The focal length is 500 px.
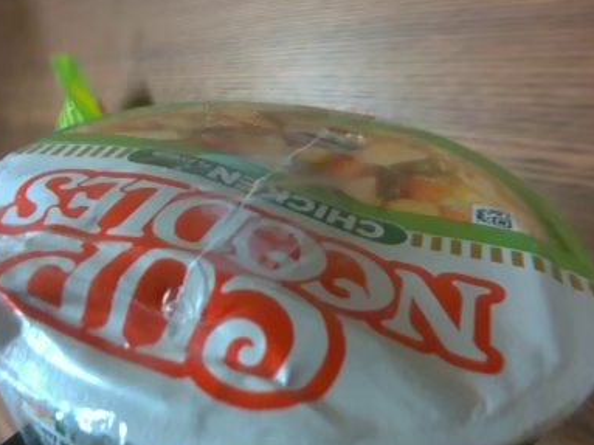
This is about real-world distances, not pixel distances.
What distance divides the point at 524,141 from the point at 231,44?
163mm

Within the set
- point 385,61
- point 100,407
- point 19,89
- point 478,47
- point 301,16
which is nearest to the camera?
point 100,407

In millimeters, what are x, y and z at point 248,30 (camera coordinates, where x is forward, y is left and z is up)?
(263, 26, 101)

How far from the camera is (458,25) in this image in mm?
193

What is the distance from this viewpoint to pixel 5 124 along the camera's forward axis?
444mm

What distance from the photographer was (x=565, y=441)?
15.6 centimetres

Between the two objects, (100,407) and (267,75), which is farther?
(267,75)

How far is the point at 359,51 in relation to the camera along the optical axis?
0.718 ft

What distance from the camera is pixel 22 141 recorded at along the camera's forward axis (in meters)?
0.42

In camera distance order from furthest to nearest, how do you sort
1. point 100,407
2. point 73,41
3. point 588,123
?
1. point 73,41
2. point 588,123
3. point 100,407

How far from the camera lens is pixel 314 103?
230 millimetres

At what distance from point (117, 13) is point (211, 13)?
10.4 centimetres

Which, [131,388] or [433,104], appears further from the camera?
[433,104]

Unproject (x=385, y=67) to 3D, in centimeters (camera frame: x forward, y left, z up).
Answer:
(21.0, -3.6, 6.4)

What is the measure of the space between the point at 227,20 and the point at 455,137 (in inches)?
5.97

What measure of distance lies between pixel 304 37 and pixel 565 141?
0.13m

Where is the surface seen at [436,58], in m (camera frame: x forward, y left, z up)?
(0.196, -0.054, 0.064)

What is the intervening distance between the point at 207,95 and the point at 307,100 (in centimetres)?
7.1

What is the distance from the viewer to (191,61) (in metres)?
0.29

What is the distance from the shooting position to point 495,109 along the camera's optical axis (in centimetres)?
18.0

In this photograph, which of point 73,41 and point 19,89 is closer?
point 73,41

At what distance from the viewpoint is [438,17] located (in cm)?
19.8

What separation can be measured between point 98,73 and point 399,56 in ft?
0.78
